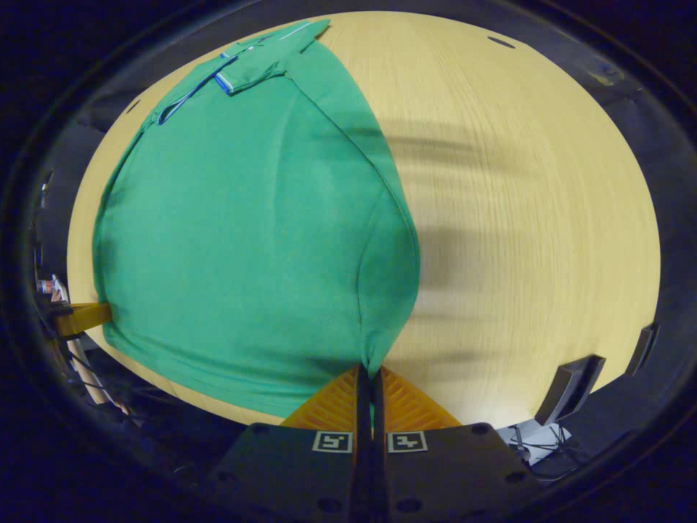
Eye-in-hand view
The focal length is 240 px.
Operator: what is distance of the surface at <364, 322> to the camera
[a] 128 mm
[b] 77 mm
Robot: [a]
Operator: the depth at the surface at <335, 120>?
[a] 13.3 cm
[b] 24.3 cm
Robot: [a]
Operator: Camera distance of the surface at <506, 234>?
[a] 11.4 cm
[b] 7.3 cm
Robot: [a]
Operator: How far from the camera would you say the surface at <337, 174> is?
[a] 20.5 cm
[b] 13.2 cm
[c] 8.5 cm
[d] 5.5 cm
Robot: [b]
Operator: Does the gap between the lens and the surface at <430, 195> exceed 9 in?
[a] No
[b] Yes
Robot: [a]
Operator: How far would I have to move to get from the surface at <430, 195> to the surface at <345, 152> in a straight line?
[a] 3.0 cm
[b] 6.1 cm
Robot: [b]
